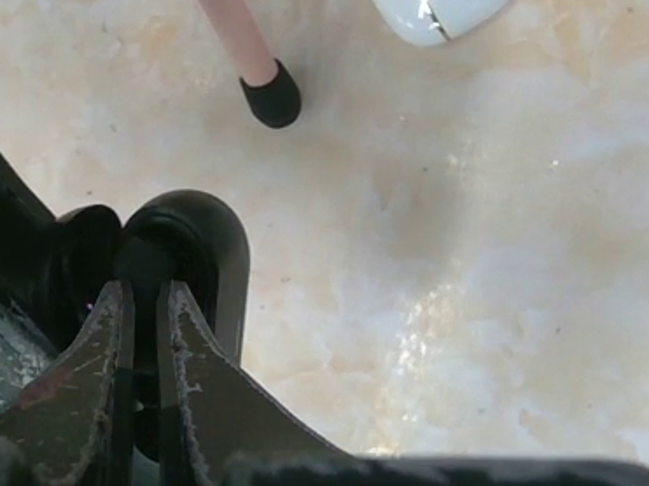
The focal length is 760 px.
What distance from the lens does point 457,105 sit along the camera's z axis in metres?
0.28

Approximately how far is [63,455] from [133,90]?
27.6cm

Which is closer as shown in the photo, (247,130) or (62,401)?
(62,401)

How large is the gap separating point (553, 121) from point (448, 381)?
0.326 feet

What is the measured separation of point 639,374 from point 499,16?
0.13 metres

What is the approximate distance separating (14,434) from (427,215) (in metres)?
0.23

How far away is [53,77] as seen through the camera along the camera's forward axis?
0.34 meters

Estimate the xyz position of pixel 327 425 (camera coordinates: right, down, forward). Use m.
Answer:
(0.000, 0.072, 0.309)

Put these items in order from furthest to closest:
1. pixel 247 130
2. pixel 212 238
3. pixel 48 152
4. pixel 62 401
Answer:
1. pixel 48 152
2. pixel 247 130
3. pixel 212 238
4. pixel 62 401

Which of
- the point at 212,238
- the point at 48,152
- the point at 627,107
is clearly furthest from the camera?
the point at 48,152

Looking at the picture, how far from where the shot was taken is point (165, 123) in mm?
320

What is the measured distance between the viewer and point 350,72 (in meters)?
0.29

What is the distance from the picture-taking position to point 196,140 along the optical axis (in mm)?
315

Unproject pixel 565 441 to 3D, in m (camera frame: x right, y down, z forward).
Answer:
(0.079, 0.067, 0.282)

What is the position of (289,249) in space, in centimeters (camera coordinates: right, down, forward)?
(-1.5, 0.2, 30.7)

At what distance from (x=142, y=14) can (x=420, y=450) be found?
0.21m

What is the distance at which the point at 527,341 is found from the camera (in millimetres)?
283

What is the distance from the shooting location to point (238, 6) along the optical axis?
9.63 inches

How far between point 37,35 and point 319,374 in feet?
0.66

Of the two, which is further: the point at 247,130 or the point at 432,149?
the point at 247,130

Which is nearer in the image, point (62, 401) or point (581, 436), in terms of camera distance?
point (62, 401)

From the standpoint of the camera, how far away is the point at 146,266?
14.6 cm

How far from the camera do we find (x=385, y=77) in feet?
0.95
